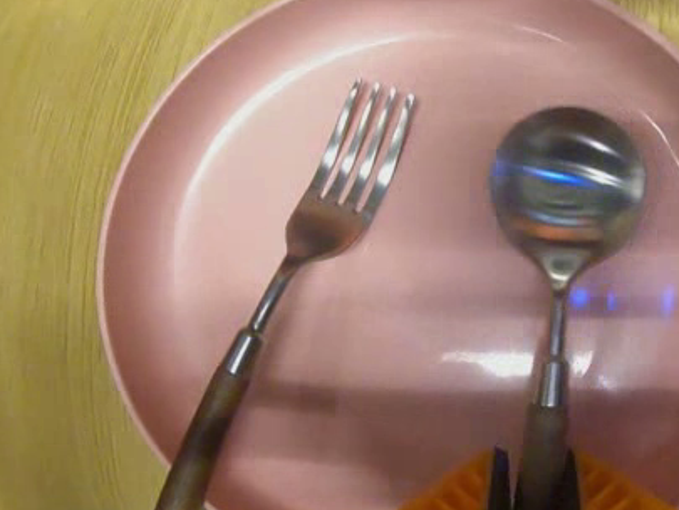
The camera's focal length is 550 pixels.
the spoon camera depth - 145 millimetres.
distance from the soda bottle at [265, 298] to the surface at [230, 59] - Can't see any soda bottle.
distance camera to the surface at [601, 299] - 150 millimetres.
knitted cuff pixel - No knitted cuff visible.
